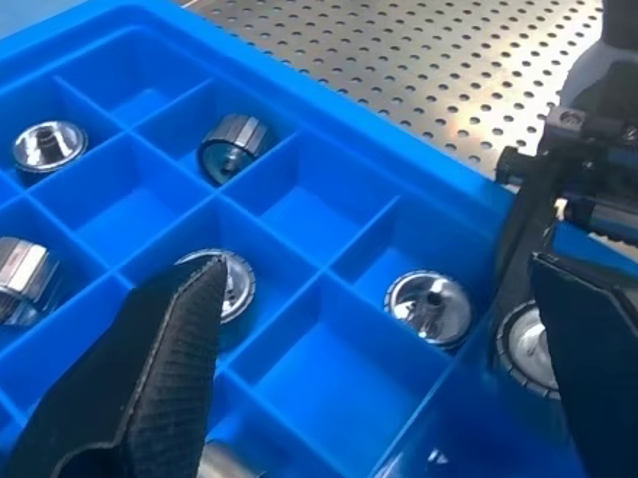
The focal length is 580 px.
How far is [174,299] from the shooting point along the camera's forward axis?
82mm

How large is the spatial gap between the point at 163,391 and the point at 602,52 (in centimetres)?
15.6

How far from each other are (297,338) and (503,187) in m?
0.10

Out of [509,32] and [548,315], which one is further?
[509,32]

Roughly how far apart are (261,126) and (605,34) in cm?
15.6

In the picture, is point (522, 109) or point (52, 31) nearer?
point (52, 31)

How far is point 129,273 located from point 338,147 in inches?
4.15

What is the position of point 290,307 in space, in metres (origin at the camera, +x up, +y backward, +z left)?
(-0.025, -0.211, 0.010)

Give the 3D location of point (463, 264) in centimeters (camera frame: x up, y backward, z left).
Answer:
(-1.1, -24.2, -6.1)

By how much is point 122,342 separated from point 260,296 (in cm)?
16.7

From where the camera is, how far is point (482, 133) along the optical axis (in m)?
0.33

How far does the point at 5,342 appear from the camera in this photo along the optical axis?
0.22 meters

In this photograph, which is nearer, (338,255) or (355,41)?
(338,255)

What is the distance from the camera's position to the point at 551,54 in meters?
0.38

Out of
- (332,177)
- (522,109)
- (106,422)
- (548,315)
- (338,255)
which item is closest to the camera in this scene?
(106,422)

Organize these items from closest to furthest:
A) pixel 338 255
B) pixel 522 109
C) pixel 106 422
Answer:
pixel 106 422, pixel 338 255, pixel 522 109

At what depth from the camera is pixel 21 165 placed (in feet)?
0.84

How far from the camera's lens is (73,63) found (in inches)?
10.88

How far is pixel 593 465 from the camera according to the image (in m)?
0.08

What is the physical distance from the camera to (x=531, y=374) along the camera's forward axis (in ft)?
0.48

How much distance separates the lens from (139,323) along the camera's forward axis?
0.08 metres

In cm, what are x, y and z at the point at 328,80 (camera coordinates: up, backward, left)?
(9.9, -35.2, -0.6)

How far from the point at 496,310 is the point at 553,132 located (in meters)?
0.06
